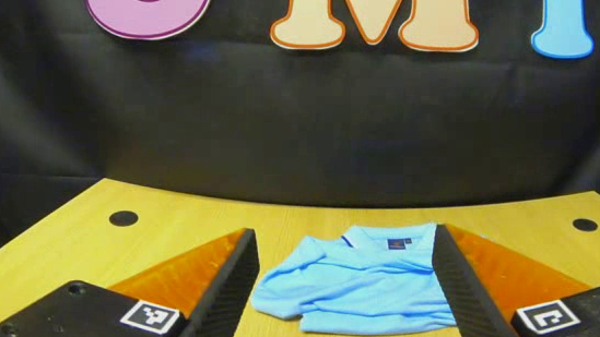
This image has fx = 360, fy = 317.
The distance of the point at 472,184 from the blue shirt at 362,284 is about thirty-two centimetres.
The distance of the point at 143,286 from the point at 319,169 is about fifty centimetres.
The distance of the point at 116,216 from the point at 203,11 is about forty-one centimetres.
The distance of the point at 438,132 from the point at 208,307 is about fifty-three centimetres.
